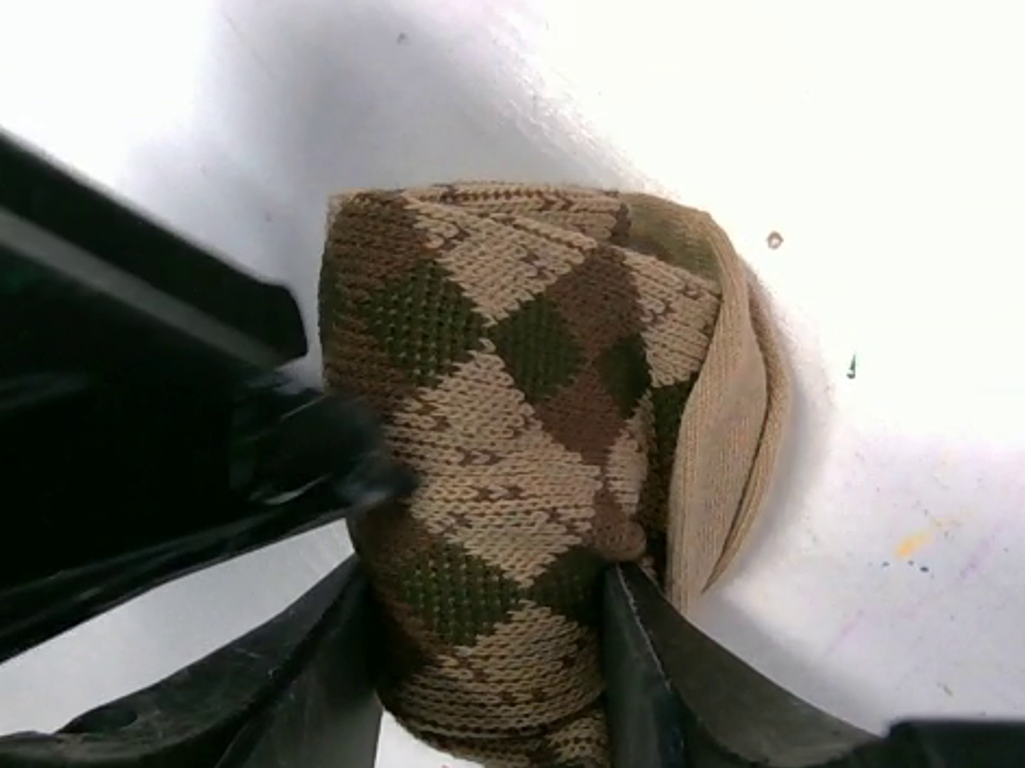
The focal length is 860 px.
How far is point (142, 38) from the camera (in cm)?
20.5
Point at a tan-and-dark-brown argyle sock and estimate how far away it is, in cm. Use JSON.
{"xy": [562, 351], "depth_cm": 11.8}
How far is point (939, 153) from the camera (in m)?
0.137
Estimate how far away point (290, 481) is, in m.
0.104
